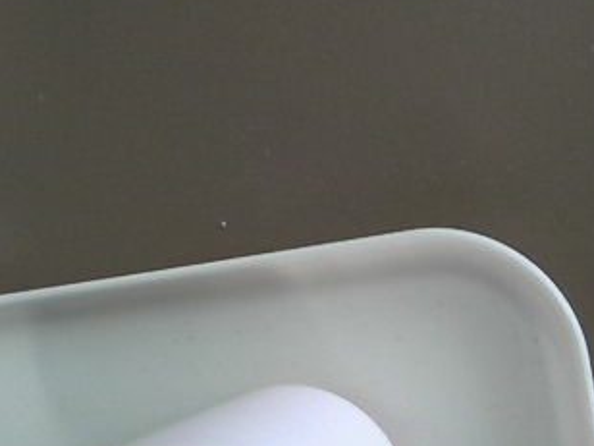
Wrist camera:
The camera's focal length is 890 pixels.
distance from camera to the point at x=33, y=325:
25.6 centimeters.
measured distance the point at x=110, y=340 to the point at x=351, y=280:
7.1 centimeters.
estimated depth of the point at x=377, y=226:
22.8 centimeters.
distance from camera to the point at x=566, y=103:
21.4 centimeters.
